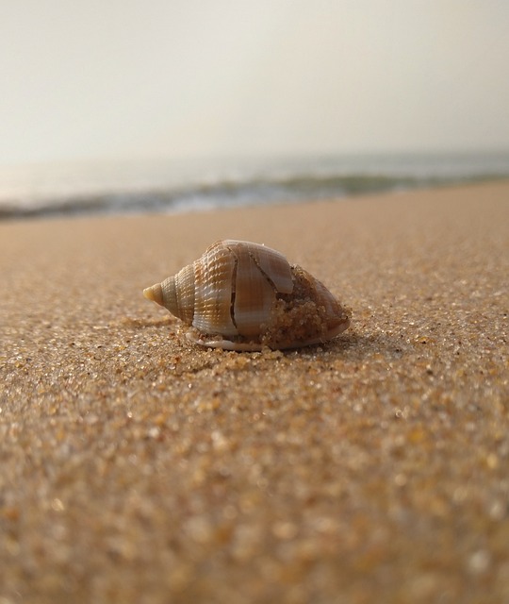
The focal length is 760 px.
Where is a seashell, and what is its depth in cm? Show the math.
Location: (249, 300)
Edge pixels: (143, 291), (349, 319)
Size in pixels = sqrt((349 - 143)^2 + (319 - 291)^2) = 208 px
Physical size: about 2.7 cm
Depth = focal length * physical size / size in pixels = 760 * 2.7 / 208 = 9.9 cm
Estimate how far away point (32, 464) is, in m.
0.080
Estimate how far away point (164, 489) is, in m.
0.075
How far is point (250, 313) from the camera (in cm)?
9.8
